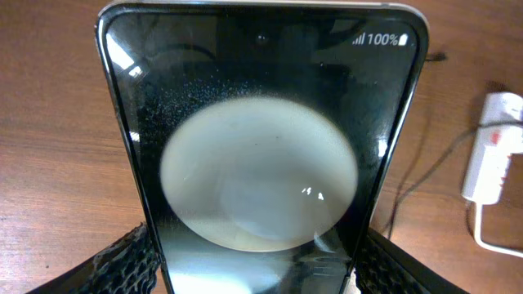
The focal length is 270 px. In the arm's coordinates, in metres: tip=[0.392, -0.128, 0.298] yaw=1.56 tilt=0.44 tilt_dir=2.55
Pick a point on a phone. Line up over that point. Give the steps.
Phone: at (262, 86)
Spot straight below the gripper: (259, 241)
Gap right in the picture ≈ -0.007 m
Gap up in the picture ≈ 0.051 m
Picture right, in the arm's axes = (cos(yaw), sin(yaw)) = (cos(1.56), sin(1.56)) = (0.011, 1.000)
Picture up, in the arm's axes = (-sin(yaw), cos(yaw)) = (-1.000, 0.011)
Move = gap right * picture right + gap up * picture up = -0.007 * (0.011, 1.000) + 0.051 * (-1.000, 0.011) = (-0.051, -0.006) m
Target = tip + move = (0.392, -0.128) + (-0.051, -0.006) = (0.341, -0.134) m
Length of the move = sqrt((-0.051)^2 + (-0.006)^2) = 0.051 m
Lined up before the move (within 0.02 m)? 0.051 >= 0.02, so no
